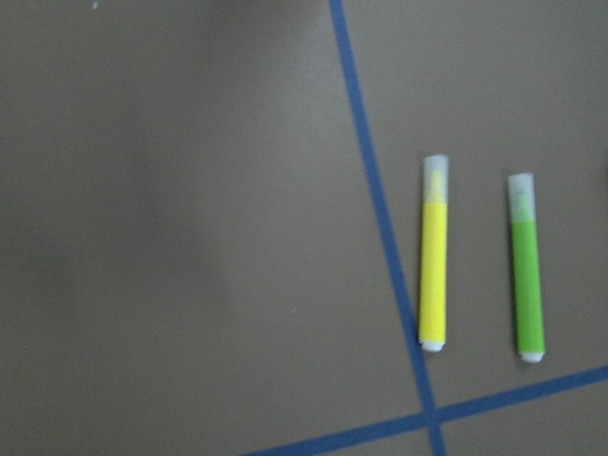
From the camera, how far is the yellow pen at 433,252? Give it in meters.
0.297 m.

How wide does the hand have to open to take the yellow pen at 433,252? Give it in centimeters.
1.6 cm.

